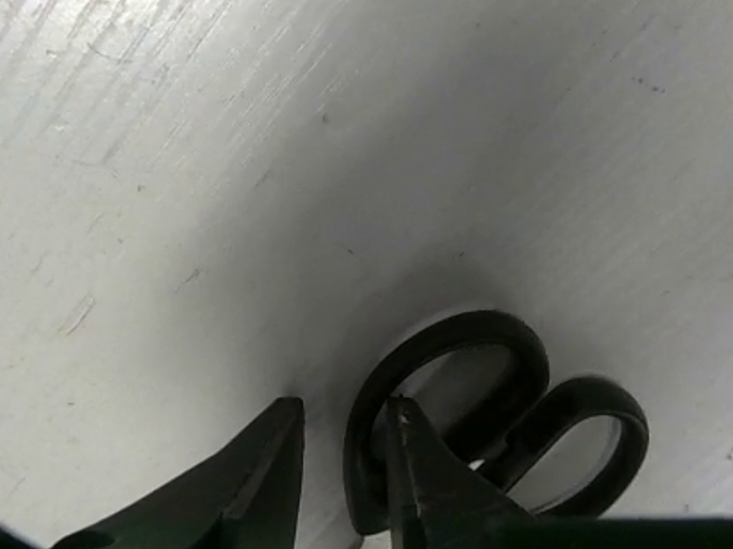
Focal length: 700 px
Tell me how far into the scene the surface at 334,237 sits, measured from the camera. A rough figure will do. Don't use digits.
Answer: Thirteen centimetres.
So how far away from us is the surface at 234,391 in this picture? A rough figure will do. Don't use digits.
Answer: Fourteen centimetres.
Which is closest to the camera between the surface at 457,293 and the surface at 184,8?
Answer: The surface at 184,8.
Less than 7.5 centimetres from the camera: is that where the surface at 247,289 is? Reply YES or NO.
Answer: NO.
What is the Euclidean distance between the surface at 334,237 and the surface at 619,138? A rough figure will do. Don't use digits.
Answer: Five centimetres.
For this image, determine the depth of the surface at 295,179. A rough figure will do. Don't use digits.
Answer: Thirteen centimetres.
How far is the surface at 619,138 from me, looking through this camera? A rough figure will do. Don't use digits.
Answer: Thirteen centimetres.
